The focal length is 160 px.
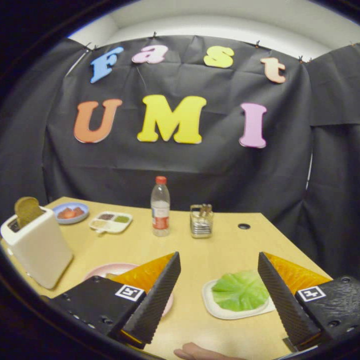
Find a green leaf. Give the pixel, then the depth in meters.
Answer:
[240, 291], 0.253 meters

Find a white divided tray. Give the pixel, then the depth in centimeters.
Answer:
(111, 222), 58.7 centimeters

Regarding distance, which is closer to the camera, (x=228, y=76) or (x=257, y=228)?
(x=257, y=228)

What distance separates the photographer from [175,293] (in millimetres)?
272

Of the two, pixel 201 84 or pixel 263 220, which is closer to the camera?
pixel 263 220

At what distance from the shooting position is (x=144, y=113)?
2.741 ft

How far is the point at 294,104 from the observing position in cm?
73.2

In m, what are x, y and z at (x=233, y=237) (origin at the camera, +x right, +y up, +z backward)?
(0.182, -0.242, -0.525)

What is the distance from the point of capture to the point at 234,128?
822 millimetres

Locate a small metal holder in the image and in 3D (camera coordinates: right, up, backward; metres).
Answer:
(201, 221), at (0.071, -0.165, -0.543)

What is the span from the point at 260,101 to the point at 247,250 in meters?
0.92

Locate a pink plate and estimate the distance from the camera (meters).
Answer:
(106, 271), 0.303 meters

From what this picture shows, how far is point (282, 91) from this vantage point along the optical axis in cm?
72.7

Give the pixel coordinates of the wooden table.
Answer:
(221,244)

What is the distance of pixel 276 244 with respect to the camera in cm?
44.7

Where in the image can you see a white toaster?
(37, 244)

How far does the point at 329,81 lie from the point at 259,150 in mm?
792

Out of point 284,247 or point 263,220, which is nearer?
point 284,247

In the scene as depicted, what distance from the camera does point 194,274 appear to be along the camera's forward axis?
13.55 inches

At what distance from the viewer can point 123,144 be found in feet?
2.82

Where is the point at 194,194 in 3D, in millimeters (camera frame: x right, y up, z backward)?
(81, -91, -901)

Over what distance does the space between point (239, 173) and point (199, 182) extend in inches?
9.47

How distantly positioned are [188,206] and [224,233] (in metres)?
0.38
